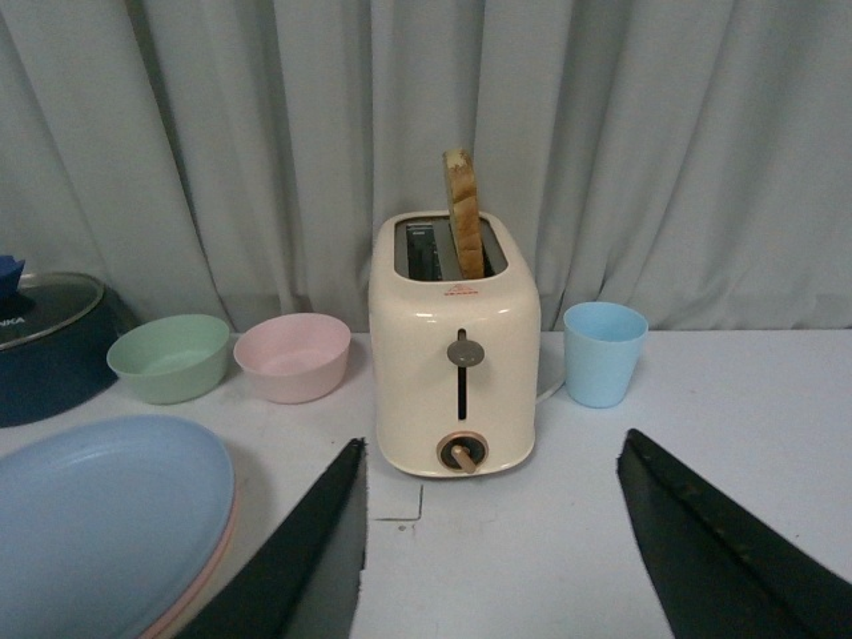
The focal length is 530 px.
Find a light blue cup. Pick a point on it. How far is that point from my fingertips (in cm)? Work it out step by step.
Where the fingertips would meet: pixel (468, 445), depth ≈ 10.0 cm
Light blue cup: pixel (607, 372), depth ≈ 47.8 cm
Forward = object depth - fingertip depth = 47.8 - 10.0 = 37.8 cm
Right of the fingertips ≈ 15.5 cm
Down from the fingertips ≈ 1.9 cm
Total distance = sqrt(forward^2 + right^2 + down^2) = sqrt(37.8^2 + 15.5^2 + 1.9^2) = 40.9 cm
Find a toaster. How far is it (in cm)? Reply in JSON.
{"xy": [454, 340], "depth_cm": 35.6}
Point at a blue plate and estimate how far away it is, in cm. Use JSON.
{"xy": [116, 505], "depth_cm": 40.7}
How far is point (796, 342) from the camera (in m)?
0.60
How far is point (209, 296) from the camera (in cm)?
60.4
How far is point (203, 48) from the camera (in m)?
0.47
